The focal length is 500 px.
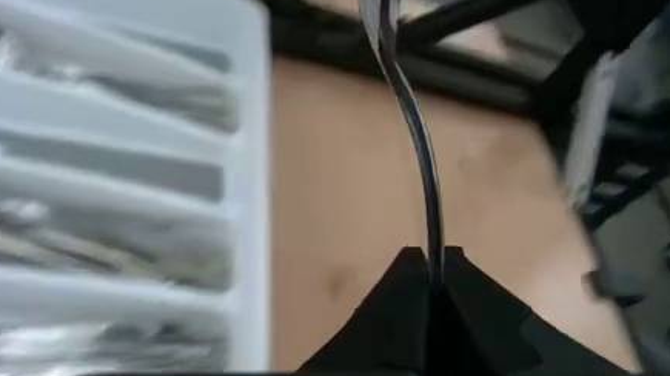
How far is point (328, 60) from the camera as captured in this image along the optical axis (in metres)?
0.455

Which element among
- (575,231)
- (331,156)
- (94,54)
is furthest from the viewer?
(575,231)

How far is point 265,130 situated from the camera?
0.325m

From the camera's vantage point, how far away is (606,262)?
438mm

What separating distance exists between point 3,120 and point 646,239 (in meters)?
2.193

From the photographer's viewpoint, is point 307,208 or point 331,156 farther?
point 331,156

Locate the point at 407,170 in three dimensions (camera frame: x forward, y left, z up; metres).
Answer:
(0.419, -0.062, 0.015)

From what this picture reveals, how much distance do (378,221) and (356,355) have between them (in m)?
0.316

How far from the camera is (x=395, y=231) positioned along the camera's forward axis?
375mm

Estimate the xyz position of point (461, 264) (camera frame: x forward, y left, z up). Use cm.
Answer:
(9.1, -2.4, -1.4)

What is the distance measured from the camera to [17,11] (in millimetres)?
327

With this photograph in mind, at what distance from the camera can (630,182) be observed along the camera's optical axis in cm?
62.0

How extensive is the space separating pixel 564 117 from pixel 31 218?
480 mm

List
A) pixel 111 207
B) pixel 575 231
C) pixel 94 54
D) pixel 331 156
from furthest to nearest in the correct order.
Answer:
pixel 575 231 > pixel 331 156 > pixel 94 54 > pixel 111 207

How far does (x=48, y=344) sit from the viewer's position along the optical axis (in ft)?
0.806

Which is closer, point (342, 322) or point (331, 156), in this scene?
point (342, 322)

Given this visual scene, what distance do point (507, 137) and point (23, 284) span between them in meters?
0.425

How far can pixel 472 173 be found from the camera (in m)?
0.448

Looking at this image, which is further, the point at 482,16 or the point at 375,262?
the point at 482,16

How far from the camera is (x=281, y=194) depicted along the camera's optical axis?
0.358 metres

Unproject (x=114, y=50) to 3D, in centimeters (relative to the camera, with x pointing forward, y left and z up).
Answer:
(35.0, 14.7, 9.3)

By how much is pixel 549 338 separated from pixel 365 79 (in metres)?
0.429

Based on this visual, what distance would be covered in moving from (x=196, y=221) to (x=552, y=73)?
390 mm
